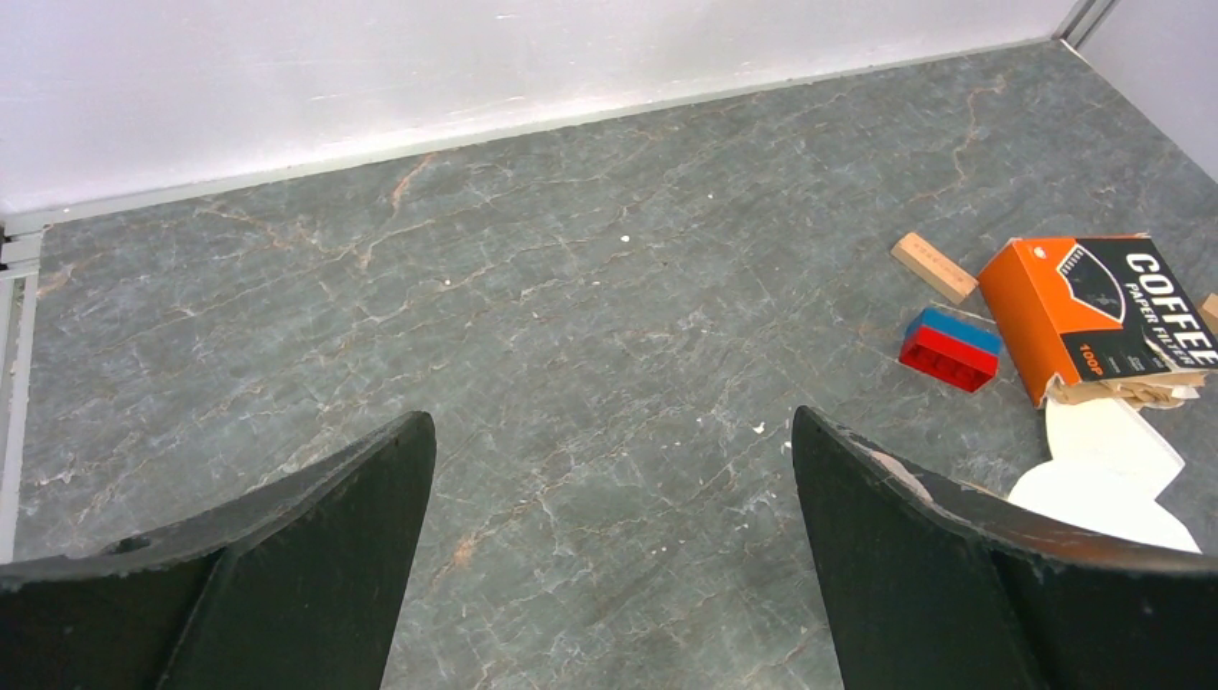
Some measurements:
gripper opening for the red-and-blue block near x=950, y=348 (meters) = 0.05
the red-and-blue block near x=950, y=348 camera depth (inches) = 19
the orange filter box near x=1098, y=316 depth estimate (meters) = 0.48
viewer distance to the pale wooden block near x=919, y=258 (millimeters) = 551
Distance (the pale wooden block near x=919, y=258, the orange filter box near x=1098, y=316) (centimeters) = 14
